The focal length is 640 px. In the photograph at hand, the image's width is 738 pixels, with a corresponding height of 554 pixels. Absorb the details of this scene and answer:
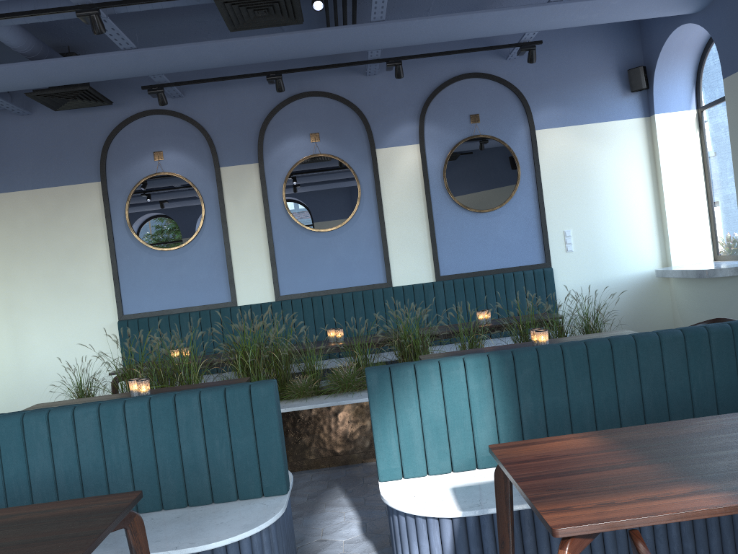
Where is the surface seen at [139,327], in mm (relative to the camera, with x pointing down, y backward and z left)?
(551, -6925, 2487)

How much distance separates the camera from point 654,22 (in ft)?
22.2

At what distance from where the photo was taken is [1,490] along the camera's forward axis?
2764 mm

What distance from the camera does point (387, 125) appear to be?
23.1 ft

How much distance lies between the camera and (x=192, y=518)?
8.72 ft

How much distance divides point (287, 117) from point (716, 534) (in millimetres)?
5776

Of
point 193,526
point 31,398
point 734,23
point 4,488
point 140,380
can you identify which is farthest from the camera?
point 31,398

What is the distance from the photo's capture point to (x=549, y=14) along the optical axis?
5621 mm

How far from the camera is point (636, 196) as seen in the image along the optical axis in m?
7.13

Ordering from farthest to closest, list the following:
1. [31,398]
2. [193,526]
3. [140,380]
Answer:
1. [31,398]
2. [140,380]
3. [193,526]

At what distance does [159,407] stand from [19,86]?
4.31 meters

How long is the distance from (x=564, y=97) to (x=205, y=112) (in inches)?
156

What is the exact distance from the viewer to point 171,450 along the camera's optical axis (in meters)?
2.78

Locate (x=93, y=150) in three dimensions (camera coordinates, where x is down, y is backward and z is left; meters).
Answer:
(-1.38, -6.97, 3.00)

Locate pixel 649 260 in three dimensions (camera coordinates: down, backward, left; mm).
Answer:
(-181, -7144, -3138)

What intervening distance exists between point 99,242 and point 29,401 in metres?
1.89

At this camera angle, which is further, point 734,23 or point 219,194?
point 219,194

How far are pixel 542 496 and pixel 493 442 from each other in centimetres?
119

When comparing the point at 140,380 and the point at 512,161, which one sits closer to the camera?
the point at 140,380

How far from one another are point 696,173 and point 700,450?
6053 millimetres

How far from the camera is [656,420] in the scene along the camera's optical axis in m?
2.84

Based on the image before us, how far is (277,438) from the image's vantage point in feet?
9.16

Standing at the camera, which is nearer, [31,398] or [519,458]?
[519,458]
